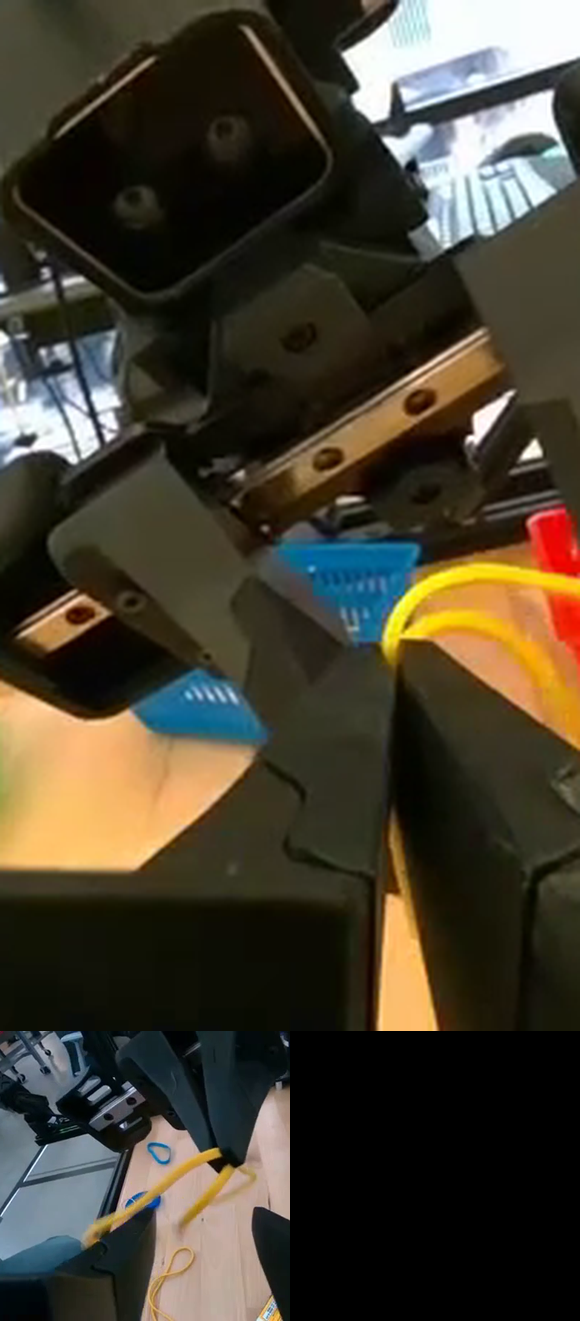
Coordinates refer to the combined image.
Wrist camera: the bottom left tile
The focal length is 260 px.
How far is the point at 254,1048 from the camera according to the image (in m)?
0.118

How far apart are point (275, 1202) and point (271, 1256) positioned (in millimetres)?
260

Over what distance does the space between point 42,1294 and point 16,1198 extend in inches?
94.52

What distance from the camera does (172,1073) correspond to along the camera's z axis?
116mm

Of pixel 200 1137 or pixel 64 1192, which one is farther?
pixel 64 1192

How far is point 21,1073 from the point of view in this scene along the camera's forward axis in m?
4.160

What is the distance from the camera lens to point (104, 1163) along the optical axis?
205.4 centimetres

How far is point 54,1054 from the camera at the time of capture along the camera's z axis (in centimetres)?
433.3

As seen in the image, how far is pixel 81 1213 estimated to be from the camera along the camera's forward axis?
5.766 ft

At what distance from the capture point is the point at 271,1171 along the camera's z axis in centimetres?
34.9

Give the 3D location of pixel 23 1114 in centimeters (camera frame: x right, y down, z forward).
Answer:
(-27.5, -14.2, 64.4)

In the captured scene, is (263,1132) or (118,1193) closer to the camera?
(263,1132)

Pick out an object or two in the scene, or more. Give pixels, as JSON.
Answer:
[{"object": "yellow rubber band", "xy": [159, 1186]}]

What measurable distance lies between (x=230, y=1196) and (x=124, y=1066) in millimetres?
265

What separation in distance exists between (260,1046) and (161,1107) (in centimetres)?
6.0

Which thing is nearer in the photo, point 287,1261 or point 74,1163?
point 287,1261

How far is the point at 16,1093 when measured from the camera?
0.613 metres

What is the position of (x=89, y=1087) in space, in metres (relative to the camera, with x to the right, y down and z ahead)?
(-0.034, -0.056, 0.171)
